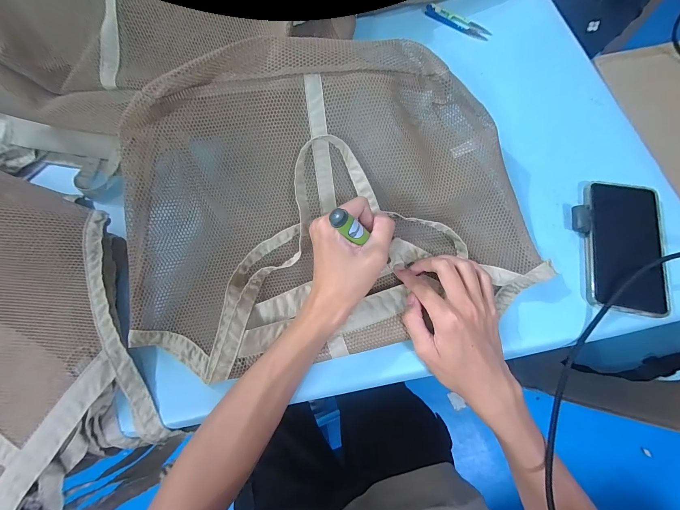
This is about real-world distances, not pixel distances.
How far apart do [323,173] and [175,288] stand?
0.757 feet

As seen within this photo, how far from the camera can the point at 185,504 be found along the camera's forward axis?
0.25 m

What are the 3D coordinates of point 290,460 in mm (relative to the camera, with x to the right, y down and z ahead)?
(-80, 329, 464)

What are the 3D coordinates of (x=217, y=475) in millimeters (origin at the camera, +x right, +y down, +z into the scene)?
(-111, 198, 260)

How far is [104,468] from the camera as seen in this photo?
17.91 inches

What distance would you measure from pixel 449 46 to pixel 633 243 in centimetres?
39.8

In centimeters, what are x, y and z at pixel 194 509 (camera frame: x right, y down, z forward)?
(-12.4, 21.7, 24.7)

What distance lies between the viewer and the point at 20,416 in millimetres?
303

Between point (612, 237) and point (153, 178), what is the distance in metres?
0.55

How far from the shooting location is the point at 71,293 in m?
0.35

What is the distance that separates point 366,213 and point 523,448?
0.916ft

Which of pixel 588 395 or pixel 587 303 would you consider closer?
pixel 587 303

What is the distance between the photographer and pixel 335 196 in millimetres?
367

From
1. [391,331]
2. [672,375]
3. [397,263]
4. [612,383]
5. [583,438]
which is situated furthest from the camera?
[583,438]

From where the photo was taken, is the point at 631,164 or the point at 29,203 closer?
the point at 29,203

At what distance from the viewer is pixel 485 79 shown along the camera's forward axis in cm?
44.8

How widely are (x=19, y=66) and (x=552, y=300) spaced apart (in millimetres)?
714

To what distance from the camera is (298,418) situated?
1.638 feet

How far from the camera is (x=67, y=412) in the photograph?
0.30 metres

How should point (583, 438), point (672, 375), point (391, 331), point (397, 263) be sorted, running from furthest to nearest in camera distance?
point (583, 438)
point (672, 375)
point (397, 263)
point (391, 331)

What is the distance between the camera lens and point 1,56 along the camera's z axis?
0.35 m

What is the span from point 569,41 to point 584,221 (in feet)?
1.07

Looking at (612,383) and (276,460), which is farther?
(612,383)
